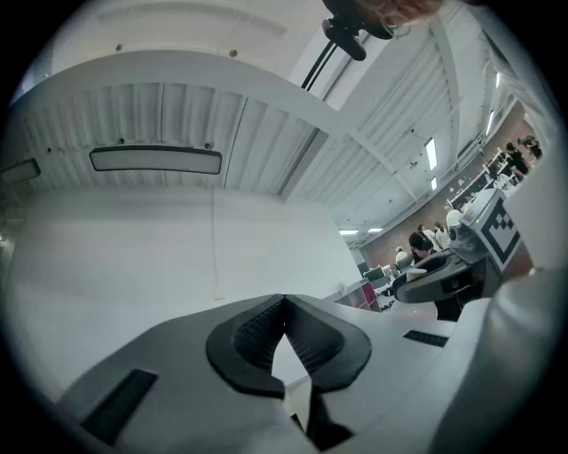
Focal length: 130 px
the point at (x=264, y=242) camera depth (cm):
150
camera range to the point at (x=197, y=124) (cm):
94
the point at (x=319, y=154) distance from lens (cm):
146
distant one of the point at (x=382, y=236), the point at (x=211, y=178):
point at (x=382, y=236)
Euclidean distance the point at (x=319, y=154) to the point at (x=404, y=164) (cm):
238
